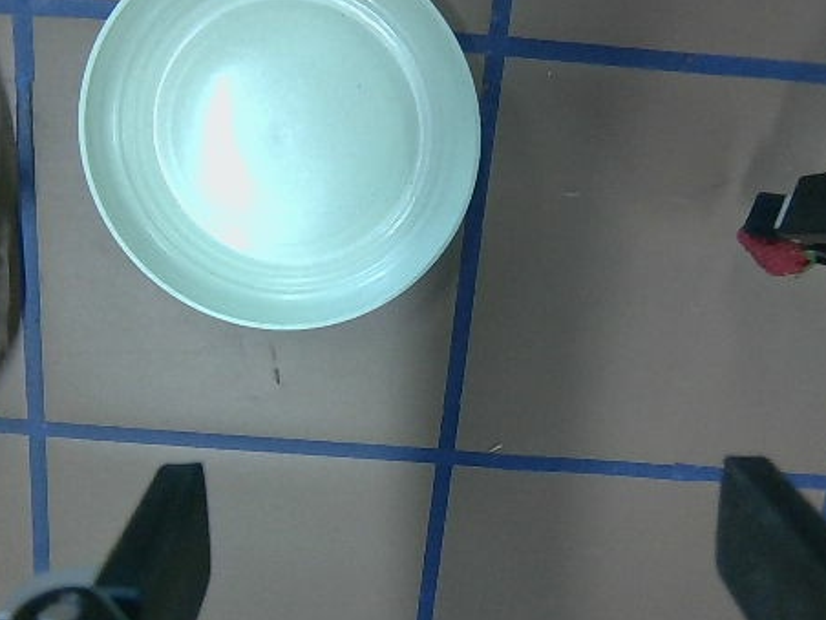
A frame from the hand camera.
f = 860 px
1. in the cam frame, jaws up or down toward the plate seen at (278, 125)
up
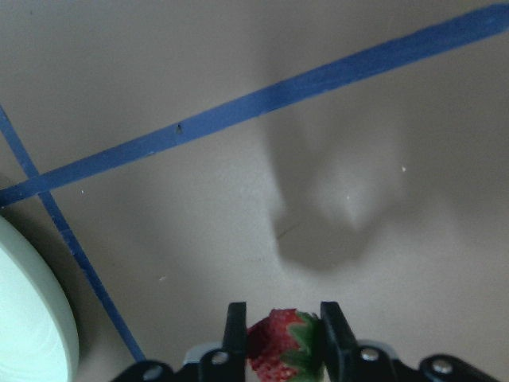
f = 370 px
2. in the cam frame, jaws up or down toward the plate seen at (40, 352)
down
